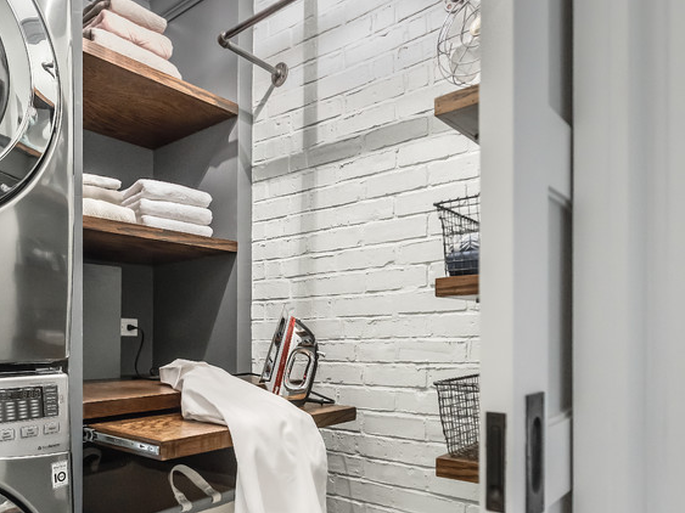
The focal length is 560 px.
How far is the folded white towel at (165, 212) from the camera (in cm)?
181.2
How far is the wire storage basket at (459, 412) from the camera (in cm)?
138.8
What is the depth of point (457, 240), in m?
1.326
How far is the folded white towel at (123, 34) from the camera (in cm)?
173.8
